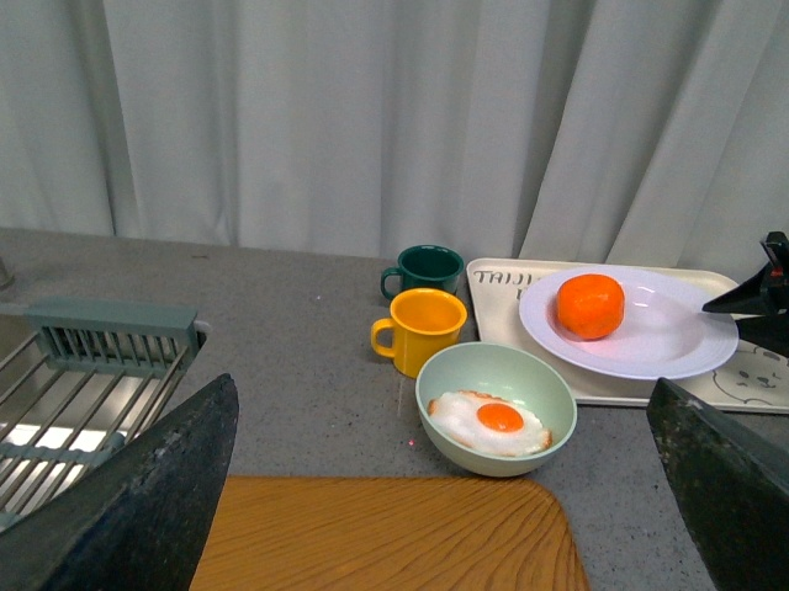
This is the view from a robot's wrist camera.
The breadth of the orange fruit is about 2.8 inches.
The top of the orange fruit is 2.8 inches above the work surface.
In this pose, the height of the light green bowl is 2.1 inches.
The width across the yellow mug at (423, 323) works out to 3.5 inches.
